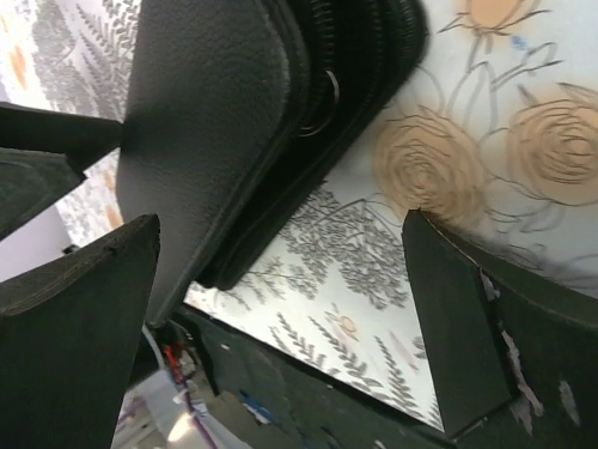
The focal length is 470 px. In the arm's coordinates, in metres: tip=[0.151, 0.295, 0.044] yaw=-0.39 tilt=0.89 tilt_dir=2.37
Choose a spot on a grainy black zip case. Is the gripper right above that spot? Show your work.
Grainy black zip case: pixel (281, 35)
Going straight down, the gripper lands at: (351, 187)
Error right in the image ≈ 0.012 m, after correcting for the viewing angle (in raw pixels, the point is left of the landing spot)
Error up in the image ≈ 0.065 m
Image right, in the arm's axes = (cos(yaw), sin(yaw)) = (cos(-0.39), sin(-0.39)) = (0.925, -0.380)
Image up, in the arm's axes = (-sin(yaw), cos(yaw)) = (0.380, 0.925)
Move = error right · image right + error up · image up = 0.012 · (0.925, -0.380) + 0.065 · (0.380, 0.925) = (0.036, 0.056) m
Goal = tip + move = (0.151, 0.295) + (0.036, 0.056) = (0.187, 0.351) m
Length of the move = √(0.036² + 0.056²) = 0.067 m
Lined up (within 0.02 m)? 0.067 ≥ 0.02, so no
